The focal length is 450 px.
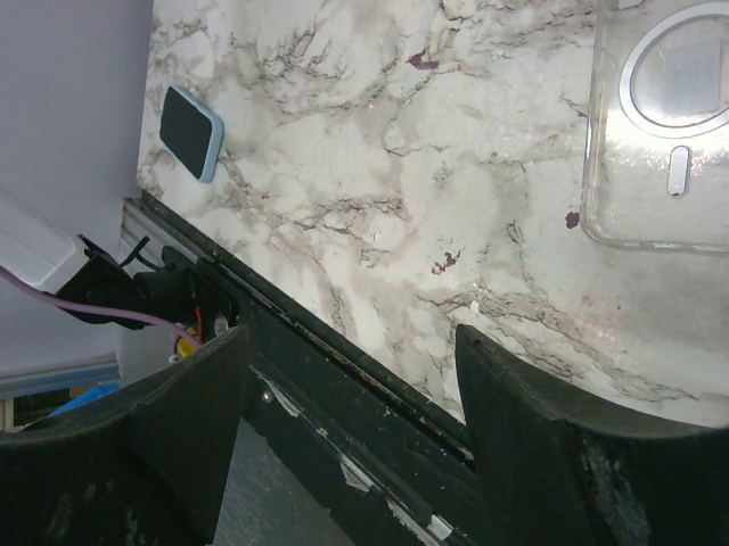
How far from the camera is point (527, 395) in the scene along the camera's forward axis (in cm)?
8.6

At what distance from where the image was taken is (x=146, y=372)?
2.223ft

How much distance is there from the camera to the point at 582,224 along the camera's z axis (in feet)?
0.726

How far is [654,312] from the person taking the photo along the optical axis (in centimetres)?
20.4

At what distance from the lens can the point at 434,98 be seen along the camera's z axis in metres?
0.286

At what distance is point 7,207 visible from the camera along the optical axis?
1.238ft

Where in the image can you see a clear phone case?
[661,125]

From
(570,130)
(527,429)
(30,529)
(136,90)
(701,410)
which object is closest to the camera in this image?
(30,529)

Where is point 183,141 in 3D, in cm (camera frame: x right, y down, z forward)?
(-21.9, -16.0, 52.8)

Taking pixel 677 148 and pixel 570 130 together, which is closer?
pixel 677 148

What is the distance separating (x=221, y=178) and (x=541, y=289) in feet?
1.233

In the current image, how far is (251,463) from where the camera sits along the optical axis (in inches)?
18.30

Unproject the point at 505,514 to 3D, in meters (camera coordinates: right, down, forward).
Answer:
(0.029, 0.051, 0.094)

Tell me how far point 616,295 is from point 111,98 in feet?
2.368

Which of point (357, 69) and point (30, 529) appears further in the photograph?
point (357, 69)

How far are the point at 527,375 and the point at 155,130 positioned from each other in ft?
2.184

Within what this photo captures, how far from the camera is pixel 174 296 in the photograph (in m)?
0.504

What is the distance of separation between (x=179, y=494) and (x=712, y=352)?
21.1cm
